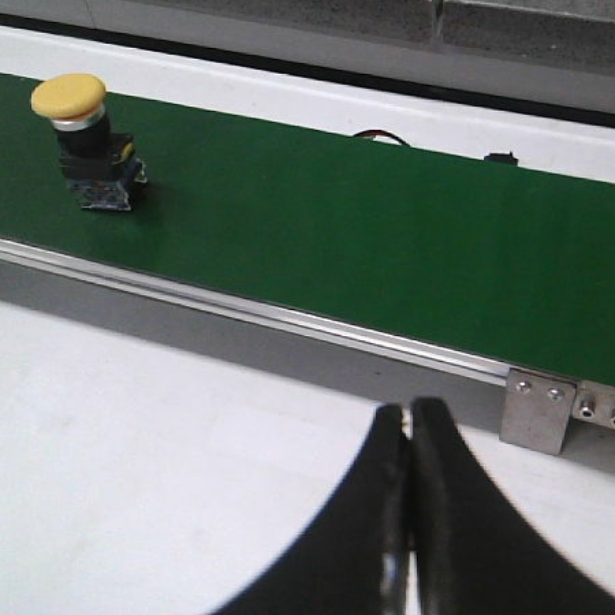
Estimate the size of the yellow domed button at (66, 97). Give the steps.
Real span ≈ 3.7 cm
Opposite edges: (32, 97), (104, 97)
Span in pixels = 104 − 32 = 72 px
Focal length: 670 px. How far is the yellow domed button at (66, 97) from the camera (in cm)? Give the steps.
Depth = focal length × real span ÷ span in pixels = 670 × 3.7 ÷ 72 = 34.4 cm
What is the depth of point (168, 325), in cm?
44.0
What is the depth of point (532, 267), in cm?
36.8
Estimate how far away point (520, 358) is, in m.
0.33
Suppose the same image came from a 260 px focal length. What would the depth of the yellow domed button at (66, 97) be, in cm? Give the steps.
Depth = focal length × real span ÷ span in pixels = 260 × 3.7 ÷ 72 = 13.4 cm
